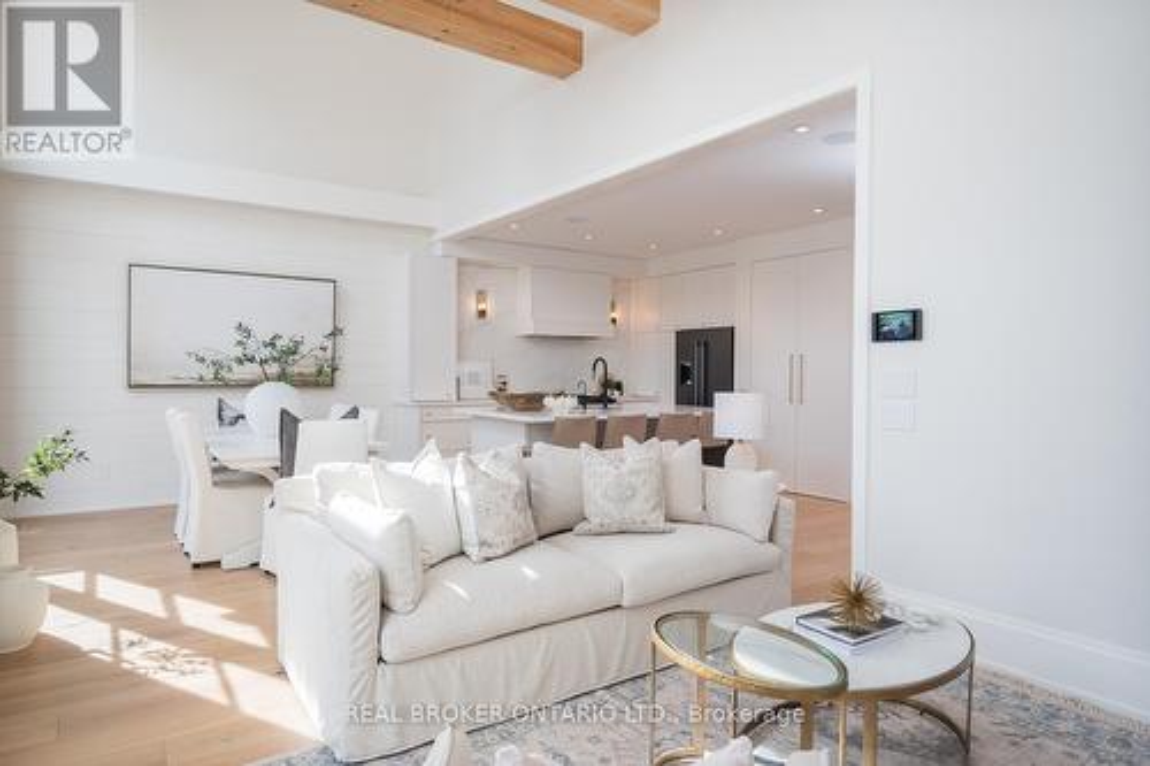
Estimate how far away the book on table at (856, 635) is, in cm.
208.2
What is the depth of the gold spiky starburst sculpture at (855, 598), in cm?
210.2
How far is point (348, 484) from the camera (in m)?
2.764
